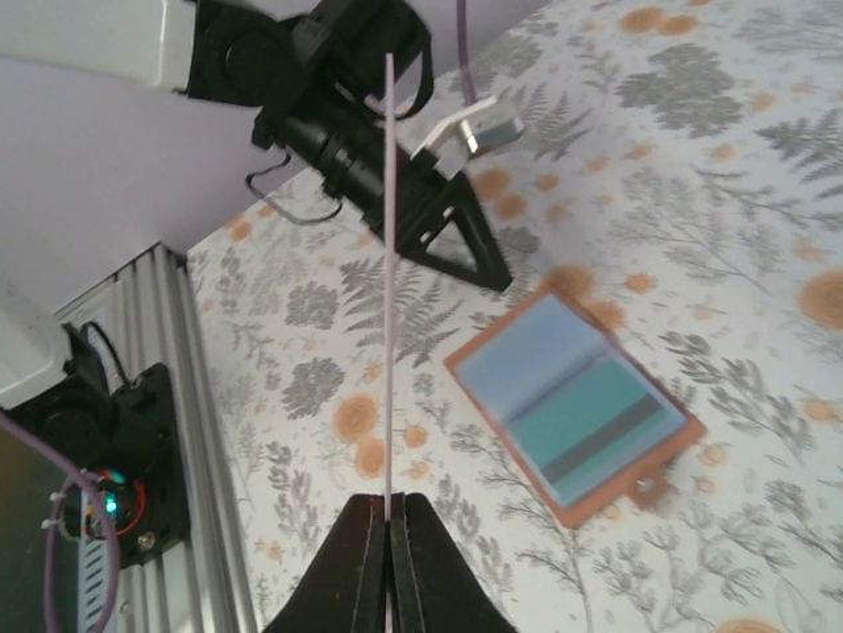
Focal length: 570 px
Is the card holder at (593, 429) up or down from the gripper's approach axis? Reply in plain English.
In the tool frame, the vertical direction toward the card holder at (593, 429) is down.

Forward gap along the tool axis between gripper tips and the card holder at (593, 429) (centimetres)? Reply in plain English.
Along the tool axis, the card holder at (593, 429) sits beyond the tool tip by 22.8 cm.

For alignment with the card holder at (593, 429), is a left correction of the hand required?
no

